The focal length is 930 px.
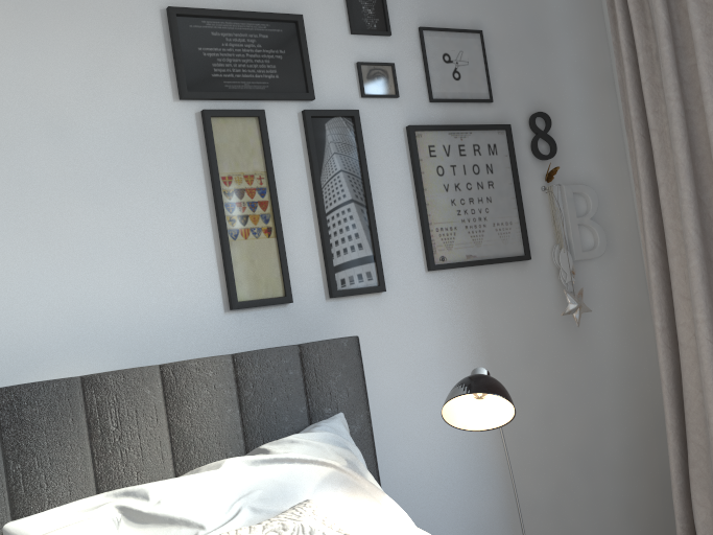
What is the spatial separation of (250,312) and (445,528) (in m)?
0.81

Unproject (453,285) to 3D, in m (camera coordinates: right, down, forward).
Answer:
(0.28, 0.05, 2.64)

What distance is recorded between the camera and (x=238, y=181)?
7.78 ft

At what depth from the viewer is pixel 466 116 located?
275 centimetres

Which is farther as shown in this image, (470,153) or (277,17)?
(470,153)

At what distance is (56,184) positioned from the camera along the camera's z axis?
7.13 feet

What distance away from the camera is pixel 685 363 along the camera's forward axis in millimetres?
2520

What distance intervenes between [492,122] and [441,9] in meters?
0.36

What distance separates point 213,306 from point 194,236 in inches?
7.0

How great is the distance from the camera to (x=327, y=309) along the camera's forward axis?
2.44 m

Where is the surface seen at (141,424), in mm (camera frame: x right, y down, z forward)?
(-462, 339, 2014)

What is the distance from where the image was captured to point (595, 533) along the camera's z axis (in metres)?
2.75

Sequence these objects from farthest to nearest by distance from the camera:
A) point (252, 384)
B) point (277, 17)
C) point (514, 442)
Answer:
point (514, 442) → point (277, 17) → point (252, 384)

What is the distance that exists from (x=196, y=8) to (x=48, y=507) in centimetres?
125

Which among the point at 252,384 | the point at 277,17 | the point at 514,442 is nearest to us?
the point at 252,384

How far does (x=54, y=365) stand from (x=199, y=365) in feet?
1.06

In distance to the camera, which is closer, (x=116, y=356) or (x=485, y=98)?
(x=116, y=356)

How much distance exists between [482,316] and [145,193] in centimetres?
101

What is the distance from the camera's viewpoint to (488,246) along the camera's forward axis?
107 inches

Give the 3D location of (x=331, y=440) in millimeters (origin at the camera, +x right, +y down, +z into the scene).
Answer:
(-56, 390, 2078)

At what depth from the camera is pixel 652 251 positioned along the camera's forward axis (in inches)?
102

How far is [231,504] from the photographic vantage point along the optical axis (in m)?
1.89
